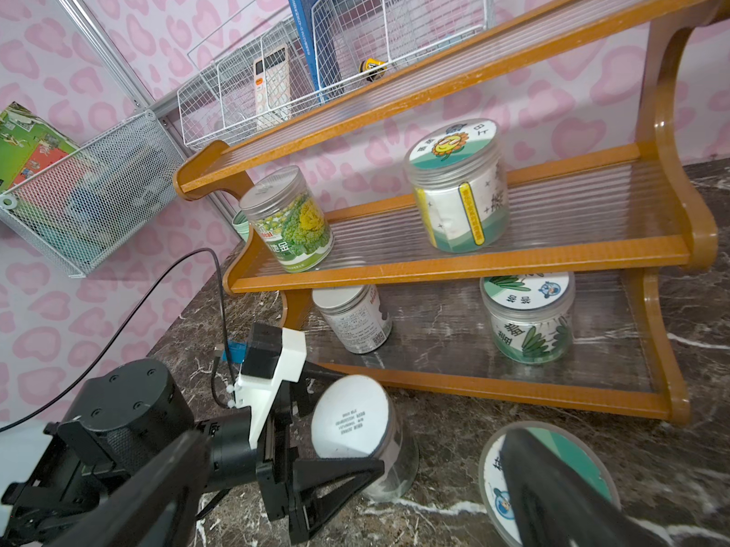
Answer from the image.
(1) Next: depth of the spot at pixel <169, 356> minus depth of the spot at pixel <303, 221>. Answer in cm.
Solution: 31.9
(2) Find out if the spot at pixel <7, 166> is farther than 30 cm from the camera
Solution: yes
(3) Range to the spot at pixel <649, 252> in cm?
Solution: 22.7
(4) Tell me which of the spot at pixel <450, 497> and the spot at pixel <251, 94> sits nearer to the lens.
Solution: spot at pixel <450, 497>
